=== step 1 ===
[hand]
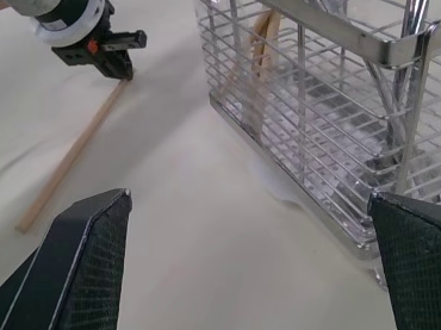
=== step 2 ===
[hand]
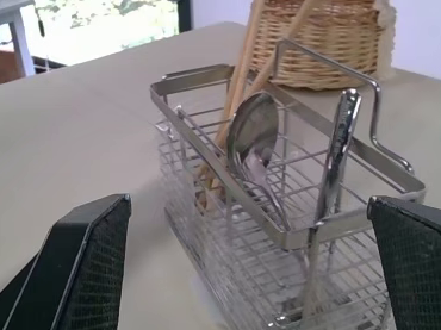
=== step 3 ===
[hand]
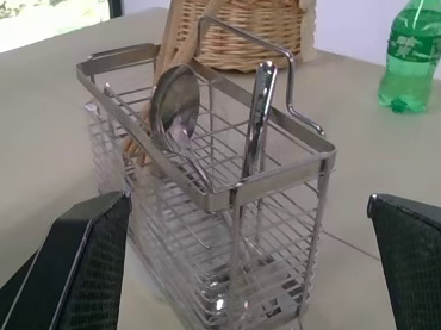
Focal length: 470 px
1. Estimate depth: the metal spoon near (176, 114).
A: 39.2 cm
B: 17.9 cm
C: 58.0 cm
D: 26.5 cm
D
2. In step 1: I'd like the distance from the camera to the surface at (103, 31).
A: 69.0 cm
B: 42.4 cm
B
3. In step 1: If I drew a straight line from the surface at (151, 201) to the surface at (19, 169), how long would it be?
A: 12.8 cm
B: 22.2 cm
A
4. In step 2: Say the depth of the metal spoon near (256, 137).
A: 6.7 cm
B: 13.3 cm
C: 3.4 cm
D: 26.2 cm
D
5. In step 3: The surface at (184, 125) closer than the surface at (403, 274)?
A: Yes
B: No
B
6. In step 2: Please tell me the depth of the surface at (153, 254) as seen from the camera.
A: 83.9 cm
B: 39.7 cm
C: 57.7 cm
B
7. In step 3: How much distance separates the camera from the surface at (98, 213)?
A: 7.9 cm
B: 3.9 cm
A
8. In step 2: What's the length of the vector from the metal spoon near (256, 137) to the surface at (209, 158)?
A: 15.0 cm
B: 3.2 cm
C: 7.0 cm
B
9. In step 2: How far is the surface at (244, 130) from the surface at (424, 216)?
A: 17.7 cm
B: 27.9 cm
A
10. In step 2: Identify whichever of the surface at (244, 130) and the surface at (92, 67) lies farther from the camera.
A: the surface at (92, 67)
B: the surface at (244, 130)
A
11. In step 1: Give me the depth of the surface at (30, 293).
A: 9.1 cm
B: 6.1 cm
B
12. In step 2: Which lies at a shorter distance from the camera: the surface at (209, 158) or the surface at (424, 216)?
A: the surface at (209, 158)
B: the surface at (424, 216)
B
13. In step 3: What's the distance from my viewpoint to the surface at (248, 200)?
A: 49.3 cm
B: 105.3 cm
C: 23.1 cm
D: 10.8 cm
C
